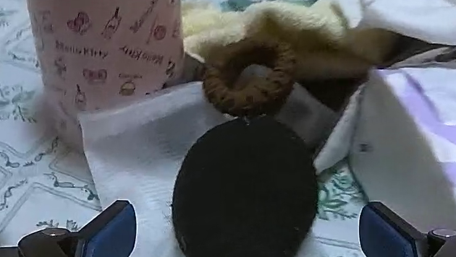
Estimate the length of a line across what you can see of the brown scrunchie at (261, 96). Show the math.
Real size: about 4.8 cm
Opposite edges: (204, 77), (293, 77)
Size in pixels = 293 - 204 = 89 px
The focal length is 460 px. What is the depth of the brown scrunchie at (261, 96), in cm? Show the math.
Distance = focal length * real size / size in pixels = 460 * 4.8 / 89 = 24.8 cm
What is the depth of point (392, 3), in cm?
22.7
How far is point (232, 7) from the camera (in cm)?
40.1
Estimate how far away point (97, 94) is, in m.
0.230
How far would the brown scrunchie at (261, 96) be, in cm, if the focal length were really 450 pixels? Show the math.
Distance = focal length * real size / size in pixels = 450 * 4.8 / 89 = 24.3 cm
